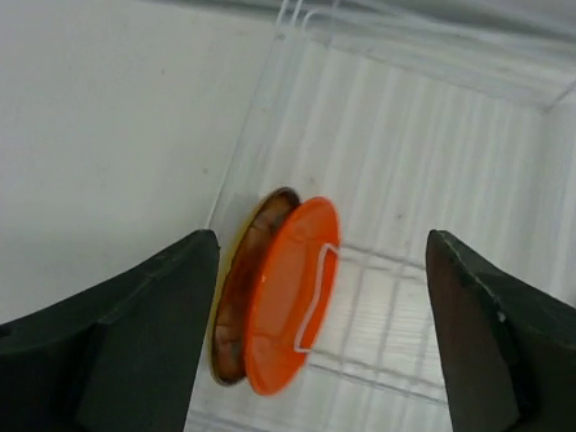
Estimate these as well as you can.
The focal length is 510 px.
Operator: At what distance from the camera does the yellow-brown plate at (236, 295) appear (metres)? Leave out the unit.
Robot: 0.310
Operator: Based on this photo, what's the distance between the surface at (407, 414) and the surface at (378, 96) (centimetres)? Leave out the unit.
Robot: 29.0
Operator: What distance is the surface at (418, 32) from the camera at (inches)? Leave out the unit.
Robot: 19.0
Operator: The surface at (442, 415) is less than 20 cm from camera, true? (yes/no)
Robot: no
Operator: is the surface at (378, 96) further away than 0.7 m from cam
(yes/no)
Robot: no
